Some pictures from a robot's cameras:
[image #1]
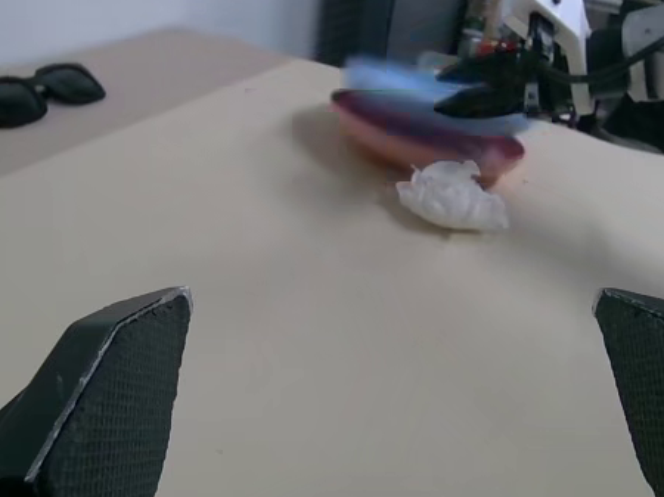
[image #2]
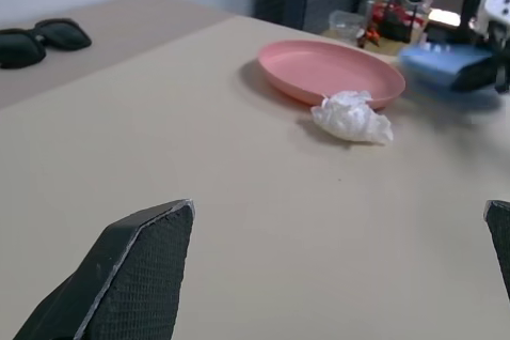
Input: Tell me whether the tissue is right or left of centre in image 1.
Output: right
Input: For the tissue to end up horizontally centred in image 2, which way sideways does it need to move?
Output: left
